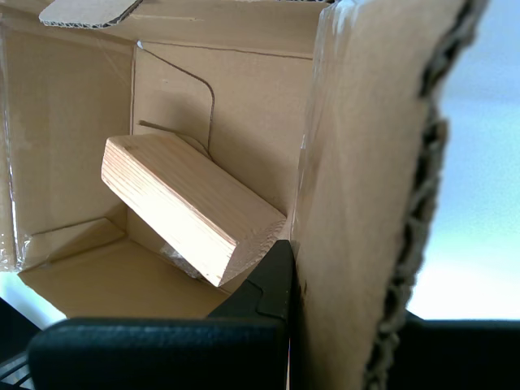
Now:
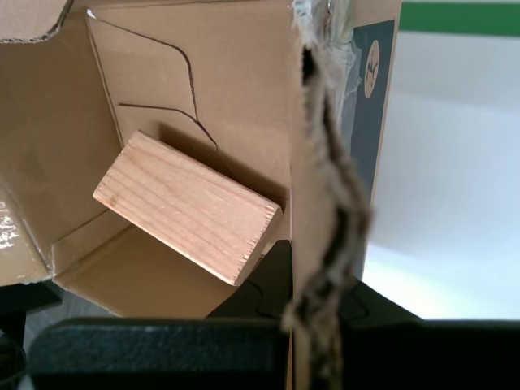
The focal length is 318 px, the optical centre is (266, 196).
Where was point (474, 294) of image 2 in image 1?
hidden
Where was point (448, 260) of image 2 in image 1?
[445, 313]
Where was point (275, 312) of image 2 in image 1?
on the gripper
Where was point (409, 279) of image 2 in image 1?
hidden
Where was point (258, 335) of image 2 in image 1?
on the gripper
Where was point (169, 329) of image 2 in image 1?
on the gripper
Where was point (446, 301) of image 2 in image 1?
hidden
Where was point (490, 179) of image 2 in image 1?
[504, 219]
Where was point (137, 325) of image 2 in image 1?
on the gripper
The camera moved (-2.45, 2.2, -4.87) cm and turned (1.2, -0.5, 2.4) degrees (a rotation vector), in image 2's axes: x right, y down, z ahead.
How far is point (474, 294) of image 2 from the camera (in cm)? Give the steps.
Same point in image 1: hidden, so can't triangulate
Depth by eye ≈ 23.2 cm
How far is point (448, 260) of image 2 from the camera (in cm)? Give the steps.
Same point in image 1: (445, 313)
Lens distortion: small
Without the rotation = (445, 313) rotated by (-1.2, 0.5, -2.4) degrees = (455, 313)
Disparity in y = 313 - 260 = 53 px
Pixels from centre = 313 - 196 = 117 px
Depth = (focal length · move down - pixels from centre · move ahead) / disparity = (318 · 2.2 - 117 · (-4.87)) / 53 = (699.6 - (-569.79)) / 53 = 1269.39 / 53 = 24.0 cm
